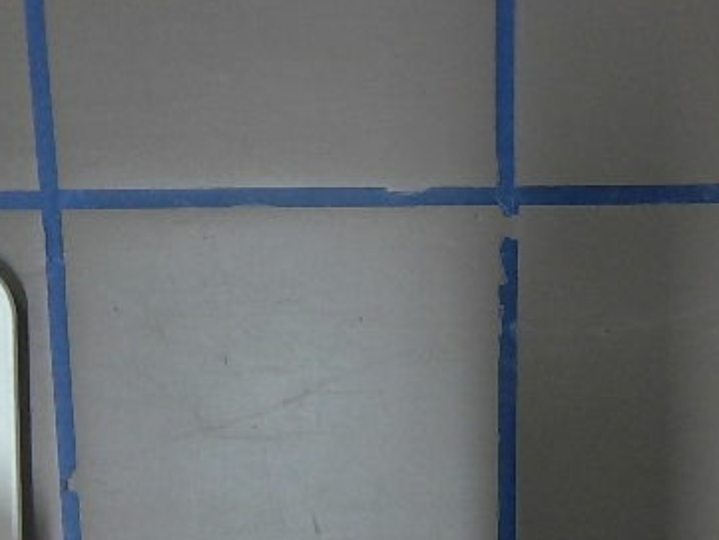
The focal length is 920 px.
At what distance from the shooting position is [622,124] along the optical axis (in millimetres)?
474

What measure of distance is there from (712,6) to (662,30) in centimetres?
2.7

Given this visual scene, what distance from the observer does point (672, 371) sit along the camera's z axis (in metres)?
0.48

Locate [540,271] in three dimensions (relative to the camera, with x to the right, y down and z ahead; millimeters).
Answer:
(96, 1, 485)

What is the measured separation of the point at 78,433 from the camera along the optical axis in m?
0.52

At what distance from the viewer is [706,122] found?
47.0cm

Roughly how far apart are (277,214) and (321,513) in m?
0.17

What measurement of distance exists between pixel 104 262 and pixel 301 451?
0.15 meters

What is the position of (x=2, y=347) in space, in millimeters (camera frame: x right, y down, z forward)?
(-190, 42, 509)

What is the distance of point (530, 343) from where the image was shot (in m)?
0.49

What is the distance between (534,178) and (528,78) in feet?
0.17

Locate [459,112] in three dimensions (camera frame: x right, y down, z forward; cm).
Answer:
(5.2, -8.1, 48.1)

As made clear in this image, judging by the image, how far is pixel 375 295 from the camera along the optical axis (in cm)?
49.4

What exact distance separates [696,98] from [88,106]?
0.31 m

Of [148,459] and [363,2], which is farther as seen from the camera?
[148,459]

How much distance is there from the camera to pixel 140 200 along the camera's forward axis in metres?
0.50

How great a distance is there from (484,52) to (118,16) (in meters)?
0.19

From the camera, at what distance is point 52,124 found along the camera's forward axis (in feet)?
1.64

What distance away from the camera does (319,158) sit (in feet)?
1.60
